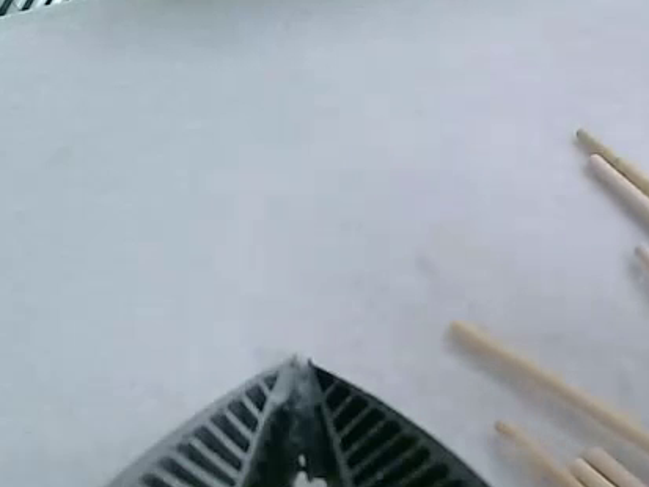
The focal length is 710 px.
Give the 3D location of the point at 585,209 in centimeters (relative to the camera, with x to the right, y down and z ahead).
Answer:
(9.3, -1.2, 25.0)

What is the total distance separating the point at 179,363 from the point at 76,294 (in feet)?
0.226

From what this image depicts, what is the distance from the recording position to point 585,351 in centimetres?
21.6

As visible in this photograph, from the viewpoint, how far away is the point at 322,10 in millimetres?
384

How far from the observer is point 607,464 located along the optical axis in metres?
0.191

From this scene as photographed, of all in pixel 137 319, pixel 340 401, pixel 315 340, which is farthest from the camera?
pixel 137 319

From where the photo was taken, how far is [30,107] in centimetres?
41.0

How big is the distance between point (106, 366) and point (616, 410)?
18.0 cm

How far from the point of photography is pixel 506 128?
0.943 ft

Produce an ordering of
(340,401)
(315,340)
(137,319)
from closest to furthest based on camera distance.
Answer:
1. (340,401)
2. (315,340)
3. (137,319)

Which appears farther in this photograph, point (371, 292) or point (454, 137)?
point (454, 137)

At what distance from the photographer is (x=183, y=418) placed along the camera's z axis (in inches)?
9.66

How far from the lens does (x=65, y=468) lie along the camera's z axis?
247mm

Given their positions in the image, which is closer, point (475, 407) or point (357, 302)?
point (475, 407)

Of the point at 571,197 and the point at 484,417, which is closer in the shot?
the point at 484,417

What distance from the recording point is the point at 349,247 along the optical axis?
272 millimetres

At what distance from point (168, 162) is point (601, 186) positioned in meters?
0.194

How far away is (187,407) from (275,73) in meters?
0.184

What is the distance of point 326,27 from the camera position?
37.3 centimetres

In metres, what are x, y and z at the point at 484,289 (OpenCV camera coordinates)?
(0.055, 0.016, 0.241)

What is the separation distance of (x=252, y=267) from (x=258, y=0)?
0.198 meters

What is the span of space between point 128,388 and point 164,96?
17.5 cm

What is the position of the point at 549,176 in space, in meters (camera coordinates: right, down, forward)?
(0.084, -0.025, 0.264)
